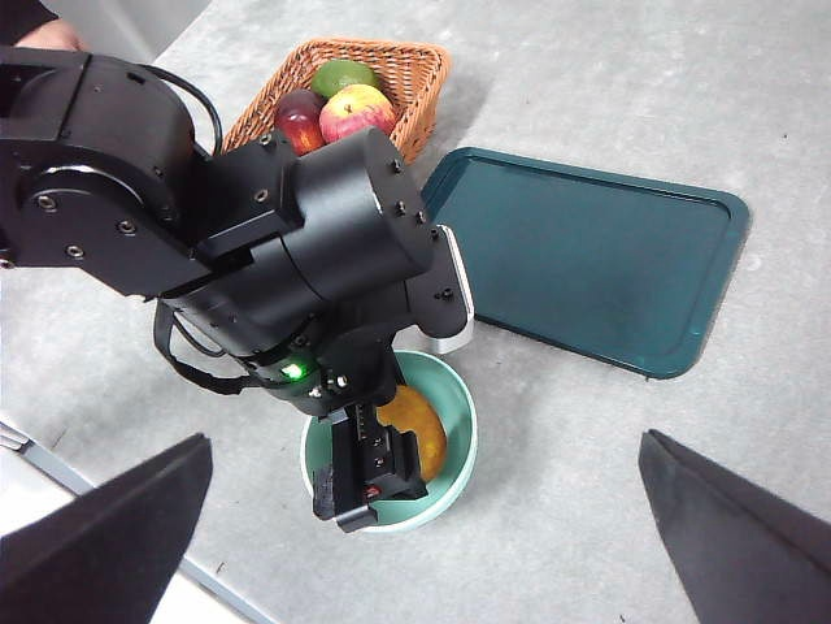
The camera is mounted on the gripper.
- I need to center on the dark green tray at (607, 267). Shift left or right?
- right
- how far ahead along the gripper direction is the dark green tray
- 331mm
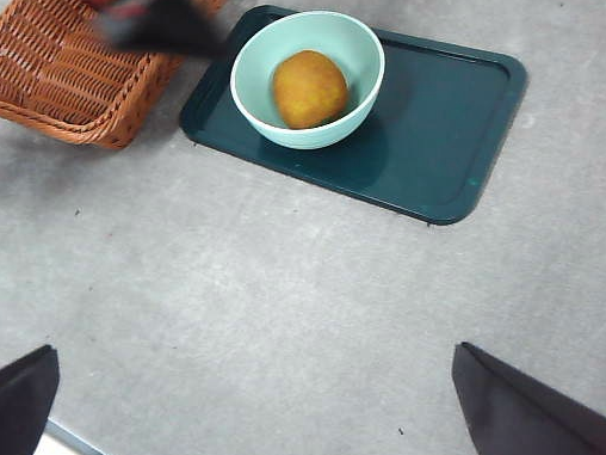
- I need to center on the teal bowl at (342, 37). Shift left or right?
- right
- how far ahead along the gripper direction is the teal bowl
- 366mm
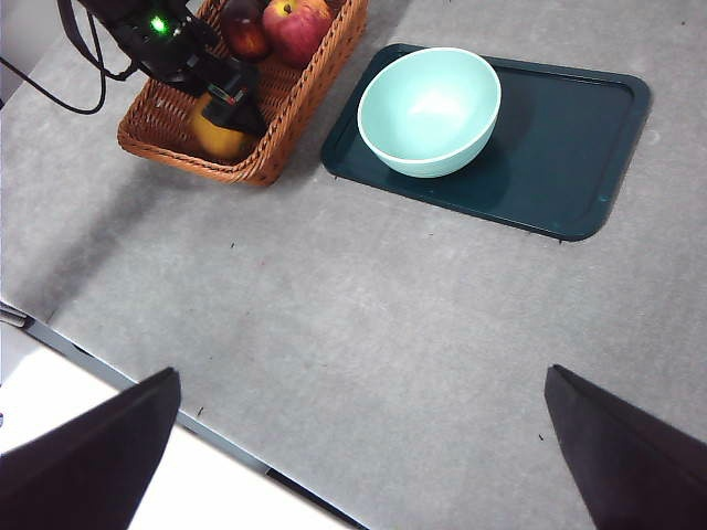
- I need to center on the bowl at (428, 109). Shift left or right?
- right
- how far ahead along the gripper direction is the bowl
- 387mm
